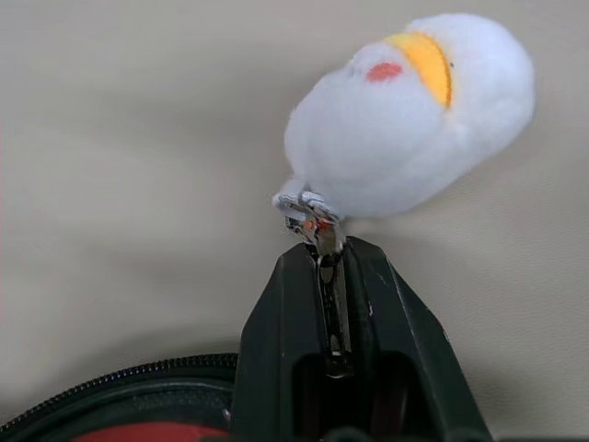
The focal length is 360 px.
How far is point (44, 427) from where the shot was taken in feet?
0.307

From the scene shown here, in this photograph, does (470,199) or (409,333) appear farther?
(470,199)

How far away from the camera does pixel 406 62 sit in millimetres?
82

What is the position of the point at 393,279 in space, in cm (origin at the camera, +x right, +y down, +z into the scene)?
(2.1, 1.2, 7.4)

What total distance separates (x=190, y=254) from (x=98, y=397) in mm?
43

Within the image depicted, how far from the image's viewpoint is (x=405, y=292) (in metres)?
0.072

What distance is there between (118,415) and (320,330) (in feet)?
0.196

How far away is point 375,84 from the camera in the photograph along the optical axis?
0.079 m

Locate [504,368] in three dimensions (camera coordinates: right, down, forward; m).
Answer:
(0.051, 0.036, 0.086)

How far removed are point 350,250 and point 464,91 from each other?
0.144 ft

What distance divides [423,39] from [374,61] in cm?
1.6

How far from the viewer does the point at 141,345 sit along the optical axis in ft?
0.350

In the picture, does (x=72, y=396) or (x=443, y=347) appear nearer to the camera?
(x=443, y=347)

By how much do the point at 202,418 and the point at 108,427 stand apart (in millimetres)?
24

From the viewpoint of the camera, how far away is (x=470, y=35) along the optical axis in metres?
0.082

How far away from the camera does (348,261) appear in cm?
7.9

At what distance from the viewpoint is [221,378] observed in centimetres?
8.7

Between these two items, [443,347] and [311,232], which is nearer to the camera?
[443,347]

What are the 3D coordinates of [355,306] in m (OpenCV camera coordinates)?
(0.013, 0.016, 0.070)

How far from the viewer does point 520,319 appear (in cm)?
9.0

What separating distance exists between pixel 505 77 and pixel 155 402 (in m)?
0.111
